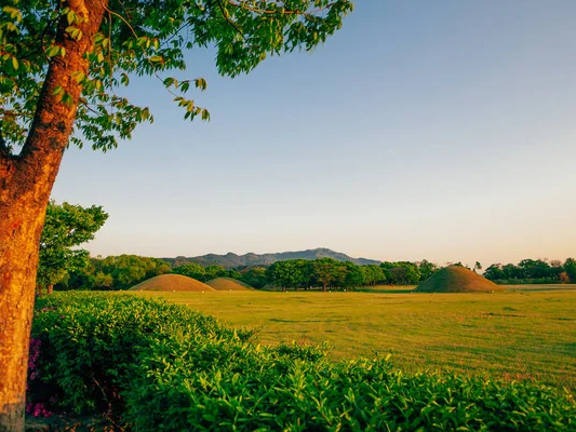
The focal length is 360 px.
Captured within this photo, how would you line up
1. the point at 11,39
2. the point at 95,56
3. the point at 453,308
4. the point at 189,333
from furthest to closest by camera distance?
the point at 453,308 > the point at 11,39 > the point at 189,333 > the point at 95,56

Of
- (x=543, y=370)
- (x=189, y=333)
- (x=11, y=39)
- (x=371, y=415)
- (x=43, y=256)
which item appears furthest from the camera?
(x=43, y=256)

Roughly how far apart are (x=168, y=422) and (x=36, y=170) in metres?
3.47

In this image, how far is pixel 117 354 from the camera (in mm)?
6191

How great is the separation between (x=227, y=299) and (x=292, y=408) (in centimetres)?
4522

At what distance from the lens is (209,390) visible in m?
3.33

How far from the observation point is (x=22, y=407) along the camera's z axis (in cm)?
449

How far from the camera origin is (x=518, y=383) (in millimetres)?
3434

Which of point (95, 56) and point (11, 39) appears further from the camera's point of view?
point (11, 39)

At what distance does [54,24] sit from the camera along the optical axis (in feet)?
21.0

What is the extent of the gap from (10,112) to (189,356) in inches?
304

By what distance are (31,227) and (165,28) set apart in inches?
168

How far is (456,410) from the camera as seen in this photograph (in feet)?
9.06

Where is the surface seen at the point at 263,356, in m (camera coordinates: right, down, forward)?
(-0.30, 1.71, 4.34)

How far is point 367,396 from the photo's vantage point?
3.12 meters

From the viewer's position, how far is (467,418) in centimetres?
254

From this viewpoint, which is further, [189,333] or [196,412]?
[189,333]

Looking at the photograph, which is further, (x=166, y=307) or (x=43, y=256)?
(x=43, y=256)

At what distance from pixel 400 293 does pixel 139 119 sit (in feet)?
236

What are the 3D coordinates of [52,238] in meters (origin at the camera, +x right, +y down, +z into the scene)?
(-15.05, 1.42, 23.30)

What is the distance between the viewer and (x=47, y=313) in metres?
7.84

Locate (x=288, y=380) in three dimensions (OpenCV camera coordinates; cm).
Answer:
(0, 156, 339)

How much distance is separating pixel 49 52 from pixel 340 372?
4871 millimetres
